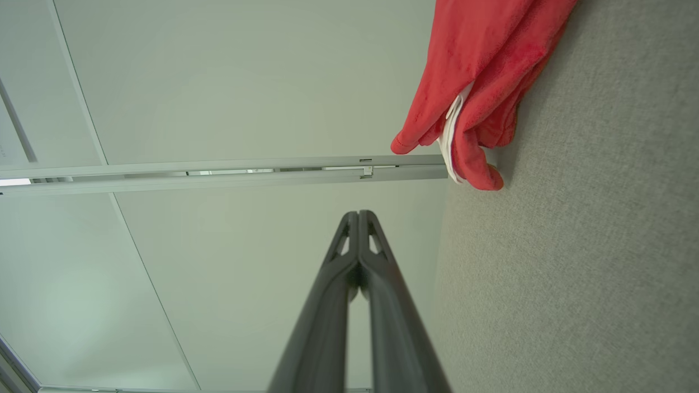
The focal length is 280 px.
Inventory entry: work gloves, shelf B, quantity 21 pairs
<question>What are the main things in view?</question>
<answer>Gripper, red glove-like item, grey surface, pale panels</answer>
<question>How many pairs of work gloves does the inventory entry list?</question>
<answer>The entry lists 21 pairs of work gloves.</answer>
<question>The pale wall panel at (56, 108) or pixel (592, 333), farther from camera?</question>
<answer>the pale wall panel at (56, 108)</answer>
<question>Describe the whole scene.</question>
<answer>A dark gripper reaches in from the bottom edge, near a red, glove-like item with a white curved piece. A textured grey surface fills the right side, and large pale panels with thin seams and a metallic-looking rail fill the left.</answer>
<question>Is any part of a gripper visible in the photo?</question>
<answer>Yes, its dark jaws</answer>
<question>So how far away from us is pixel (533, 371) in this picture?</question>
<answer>19.8cm</answer>
